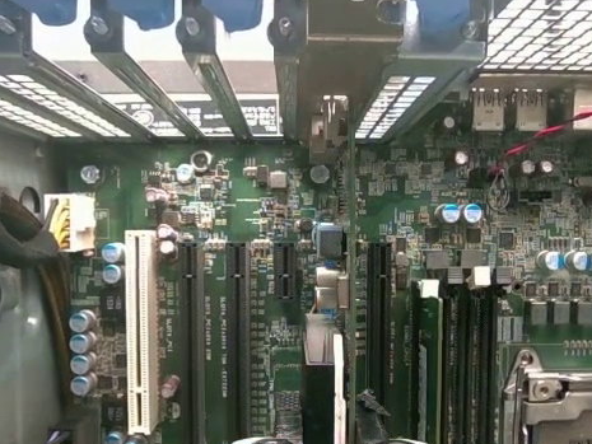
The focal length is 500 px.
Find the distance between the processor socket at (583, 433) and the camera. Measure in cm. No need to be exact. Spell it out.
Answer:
Twenty-two centimetres
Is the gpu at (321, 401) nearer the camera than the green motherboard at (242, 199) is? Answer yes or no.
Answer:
Yes
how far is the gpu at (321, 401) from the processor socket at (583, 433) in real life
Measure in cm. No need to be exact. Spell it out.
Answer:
Sixteen centimetres
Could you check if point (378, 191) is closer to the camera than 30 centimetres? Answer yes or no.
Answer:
Yes
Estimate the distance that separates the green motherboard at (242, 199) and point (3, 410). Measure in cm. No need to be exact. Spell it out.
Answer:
Twelve centimetres
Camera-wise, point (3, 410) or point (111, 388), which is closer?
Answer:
Point (3, 410)
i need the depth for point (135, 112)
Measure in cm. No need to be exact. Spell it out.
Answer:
Seventeen centimetres
